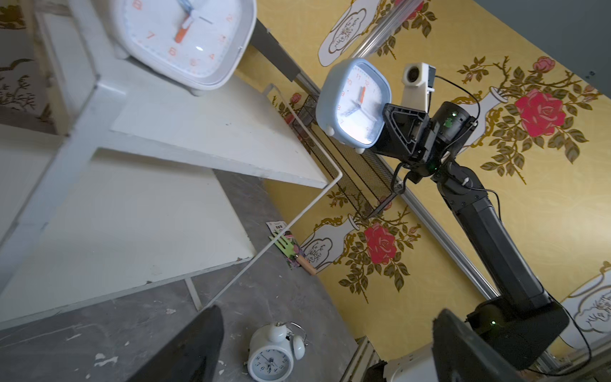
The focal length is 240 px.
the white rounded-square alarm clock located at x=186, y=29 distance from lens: 7.1 inches
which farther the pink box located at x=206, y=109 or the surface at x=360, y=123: no pink box in view
